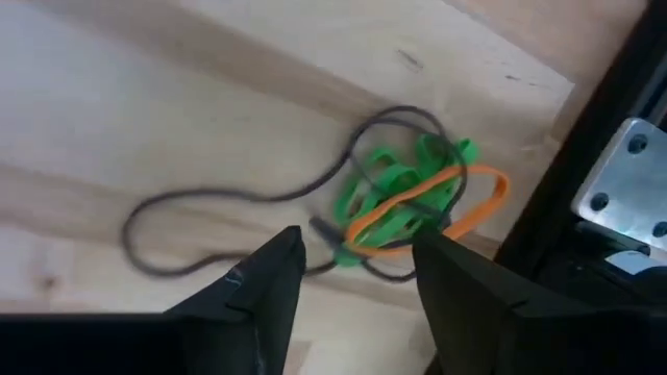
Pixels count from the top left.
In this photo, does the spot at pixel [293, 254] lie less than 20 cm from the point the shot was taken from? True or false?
true

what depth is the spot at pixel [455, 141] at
About 15.6 cm from the camera.

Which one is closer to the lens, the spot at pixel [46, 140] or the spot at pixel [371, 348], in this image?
I'd say the spot at pixel [46, 140].

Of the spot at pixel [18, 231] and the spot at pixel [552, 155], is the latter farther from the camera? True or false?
true

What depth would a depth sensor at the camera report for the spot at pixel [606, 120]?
Its depth is about 15.8 cm.

